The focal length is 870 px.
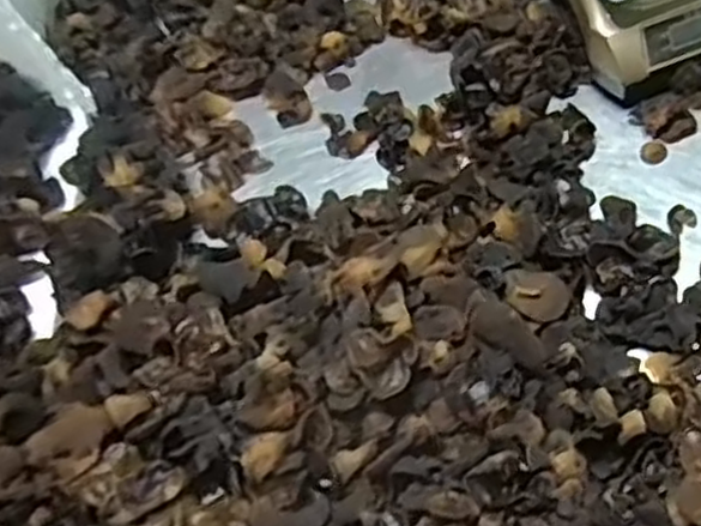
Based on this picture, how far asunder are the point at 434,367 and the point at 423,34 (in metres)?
0.319

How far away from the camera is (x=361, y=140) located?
2.330ft

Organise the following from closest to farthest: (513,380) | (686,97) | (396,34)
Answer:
(513,380)
(686,97)
(396,34)

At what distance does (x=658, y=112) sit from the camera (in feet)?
2.109

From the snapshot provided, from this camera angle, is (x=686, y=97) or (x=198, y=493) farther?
(x=686, y=97)

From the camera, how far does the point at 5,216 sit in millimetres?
663

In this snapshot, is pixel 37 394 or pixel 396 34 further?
pixel 396 34

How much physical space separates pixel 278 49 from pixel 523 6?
21.0 centimetres

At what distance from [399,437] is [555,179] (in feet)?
0.745

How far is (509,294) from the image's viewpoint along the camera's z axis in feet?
1.856

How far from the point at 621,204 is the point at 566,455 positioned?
0.192 meters

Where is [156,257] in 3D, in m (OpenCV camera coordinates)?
(-0.127, -0.007, 0.678)

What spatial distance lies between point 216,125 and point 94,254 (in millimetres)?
148

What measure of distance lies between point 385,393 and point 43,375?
206mm

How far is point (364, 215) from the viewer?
65.3 centimetres

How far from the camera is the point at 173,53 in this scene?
755 millimetres

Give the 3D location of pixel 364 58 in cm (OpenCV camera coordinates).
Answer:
(1.5, -17.8, 76.8)

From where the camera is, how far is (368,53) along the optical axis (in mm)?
769

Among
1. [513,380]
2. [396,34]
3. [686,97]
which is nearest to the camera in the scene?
[513,380]

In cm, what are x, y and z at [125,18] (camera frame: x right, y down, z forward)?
(-18.1, -21.1, 80.8)

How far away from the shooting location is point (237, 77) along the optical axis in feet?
2.483

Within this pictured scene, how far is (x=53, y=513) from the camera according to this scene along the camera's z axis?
55.6 cm

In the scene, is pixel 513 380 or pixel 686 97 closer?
pixel 513 380
